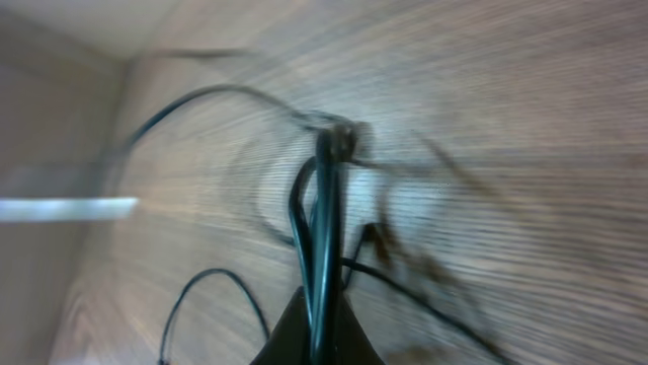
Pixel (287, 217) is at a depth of 10 in.
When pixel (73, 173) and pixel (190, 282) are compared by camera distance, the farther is pixel (73, 173).
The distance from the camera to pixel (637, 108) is 5 in.
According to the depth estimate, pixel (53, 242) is 31 in from the camera.
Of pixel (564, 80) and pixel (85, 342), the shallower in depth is pixel (564, 80).
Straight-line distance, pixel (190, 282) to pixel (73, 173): 27 in.
